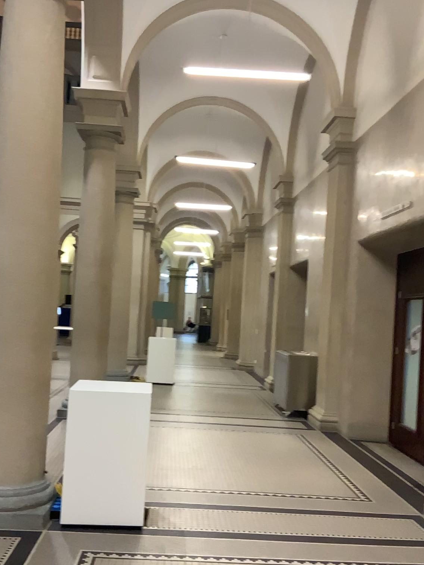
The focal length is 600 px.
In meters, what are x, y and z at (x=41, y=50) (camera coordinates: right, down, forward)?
(-1.26, -1.71, 4.44)

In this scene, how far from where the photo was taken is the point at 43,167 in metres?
4.46

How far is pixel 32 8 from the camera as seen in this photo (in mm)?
4423

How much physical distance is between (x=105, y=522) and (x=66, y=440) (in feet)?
2.12

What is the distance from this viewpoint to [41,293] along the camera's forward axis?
4.50 metres

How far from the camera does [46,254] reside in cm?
454

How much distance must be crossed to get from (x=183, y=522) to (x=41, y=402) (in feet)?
4.63

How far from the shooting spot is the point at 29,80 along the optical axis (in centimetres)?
444

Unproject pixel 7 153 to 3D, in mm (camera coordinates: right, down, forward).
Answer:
(-1509, -952, 4416)

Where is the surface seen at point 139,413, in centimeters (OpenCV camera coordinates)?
(-53, 96, 434)

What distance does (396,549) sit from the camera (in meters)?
4.19

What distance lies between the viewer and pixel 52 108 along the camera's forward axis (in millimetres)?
4471

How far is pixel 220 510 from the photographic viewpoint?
185 inches

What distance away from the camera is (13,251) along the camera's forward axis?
14.3 ft
